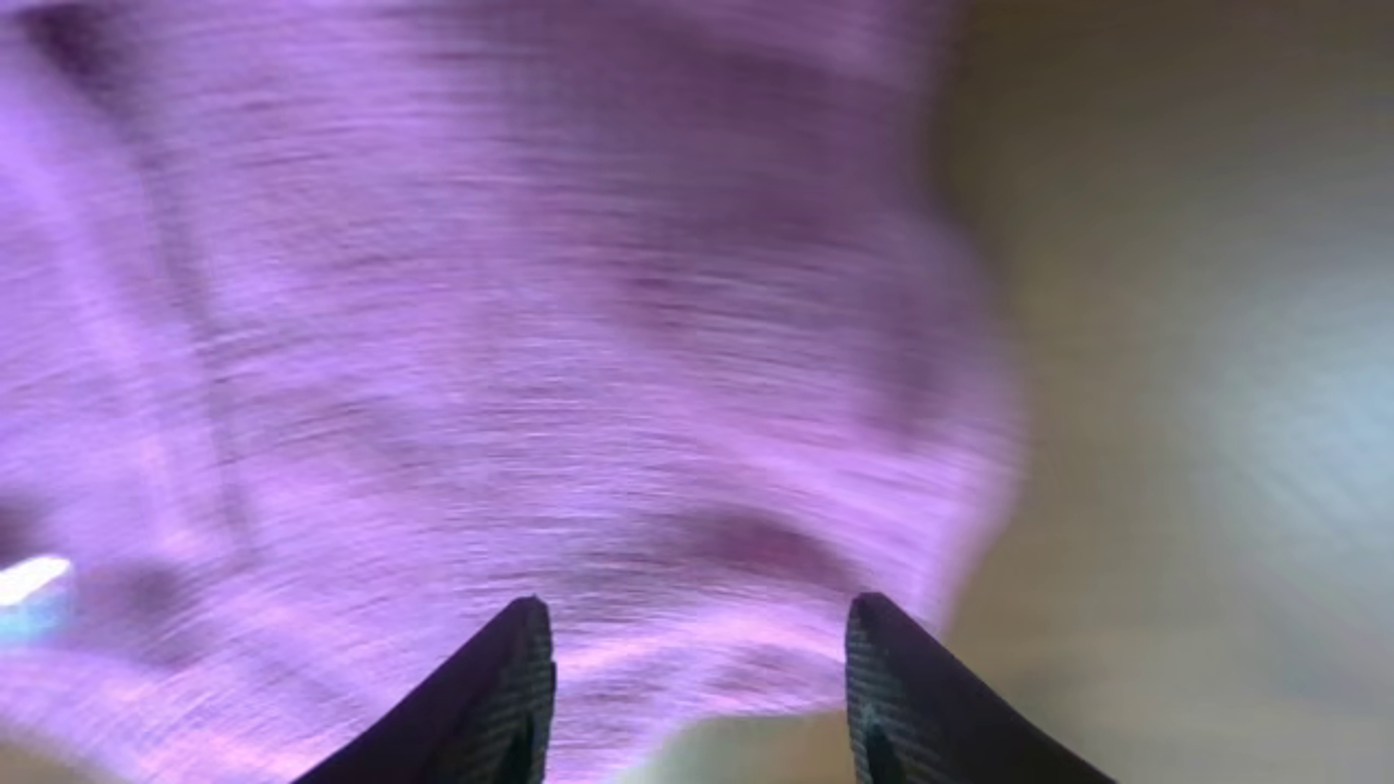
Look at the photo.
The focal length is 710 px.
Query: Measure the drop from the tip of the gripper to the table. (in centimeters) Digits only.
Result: 6
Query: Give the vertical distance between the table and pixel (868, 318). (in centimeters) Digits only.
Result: 0
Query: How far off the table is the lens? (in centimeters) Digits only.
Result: 12
